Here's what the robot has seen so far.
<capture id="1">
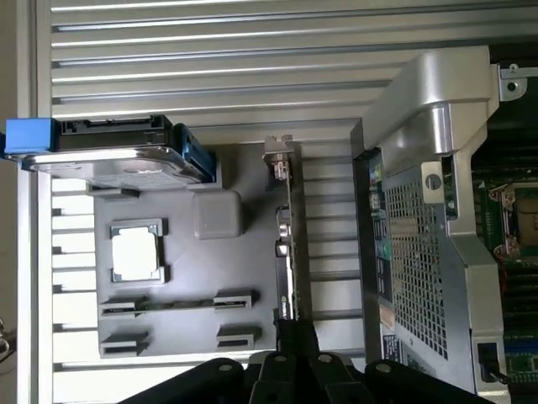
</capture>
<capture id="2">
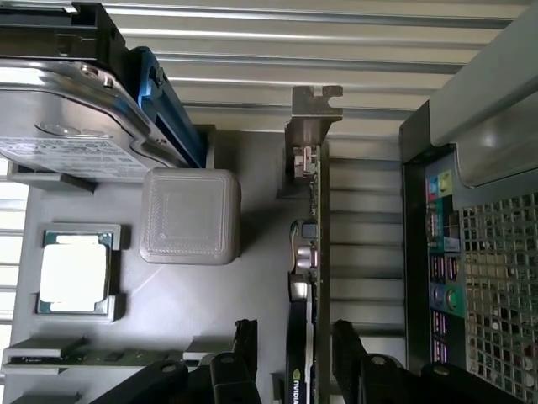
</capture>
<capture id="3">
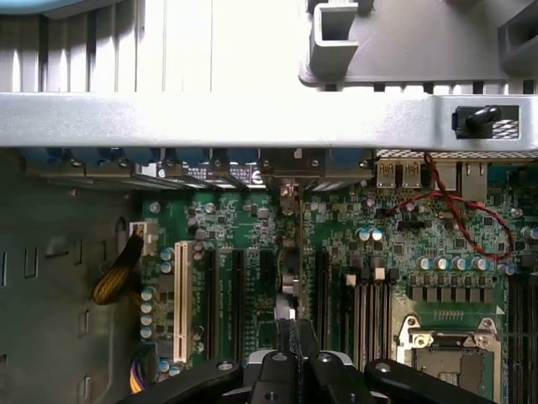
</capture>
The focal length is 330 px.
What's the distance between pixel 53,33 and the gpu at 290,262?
10.7 in
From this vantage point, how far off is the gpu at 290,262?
7.3 in
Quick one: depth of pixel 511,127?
3.8 in
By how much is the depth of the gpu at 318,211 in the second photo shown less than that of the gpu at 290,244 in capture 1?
4.0 in
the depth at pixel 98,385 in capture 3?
8.2 in
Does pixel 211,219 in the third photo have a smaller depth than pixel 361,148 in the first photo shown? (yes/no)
Yes
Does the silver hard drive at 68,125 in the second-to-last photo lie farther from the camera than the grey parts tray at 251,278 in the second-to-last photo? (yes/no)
No
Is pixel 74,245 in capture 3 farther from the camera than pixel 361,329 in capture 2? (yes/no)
No
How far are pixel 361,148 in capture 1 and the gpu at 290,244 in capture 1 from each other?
4.5 in
